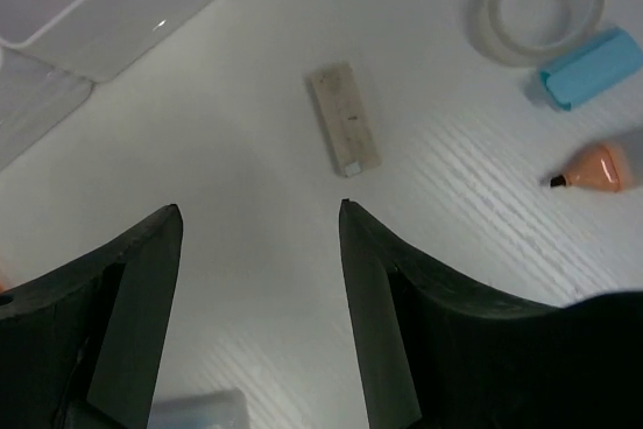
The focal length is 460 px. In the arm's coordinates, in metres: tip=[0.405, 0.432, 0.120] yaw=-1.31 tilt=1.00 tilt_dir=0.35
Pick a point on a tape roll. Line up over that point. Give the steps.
Tape roll: pixel (534, 37)
Spot straight below the gripper: (290, 210)
Offset right in the image ≈ 0.117 m
Offset up in the image ≈ 0.077 m
Image right, in the arm's axes = (cos(yaw), sin(yaw)) = (cos(-1.31), sin(-1.31)) = (0.258, -0.966)
Image up, in the arm's axes = (-sin(yaw), cos(yaw)) = (0.966, 0.258)
Move = offset right · image right + offset up · image up = 0.117 · (0.258, -0.966) + 0.077 · (0.966, 0.258) = (0.105, -0.093) m
New position = tip + move = (0.405, 0.432) + (0.105, -0.093) = (0.510, 0.339) m
Distance to move = √(0.105² + (-0.093)²) = 0.140 m
Lined up before moving (within 0.02 m)? 0.140 ≥ 0.02, so no
